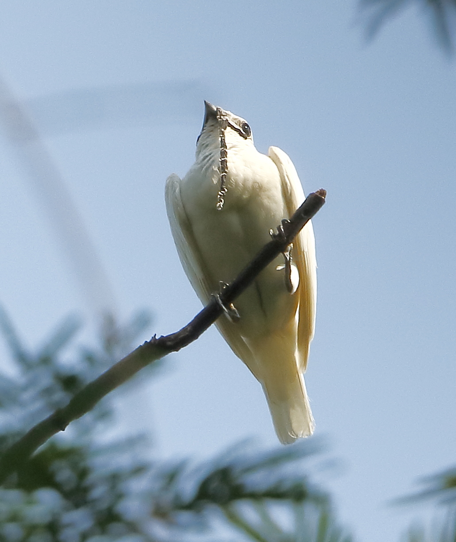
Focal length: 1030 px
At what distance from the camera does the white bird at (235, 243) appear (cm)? 72.6 centimeters
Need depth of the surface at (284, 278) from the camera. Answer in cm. 73.1 centimeters
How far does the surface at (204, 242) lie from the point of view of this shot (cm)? 74.0 centimeters
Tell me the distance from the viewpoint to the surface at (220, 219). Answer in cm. 72.3 centimeters
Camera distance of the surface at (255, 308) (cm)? 74.5 centimeters
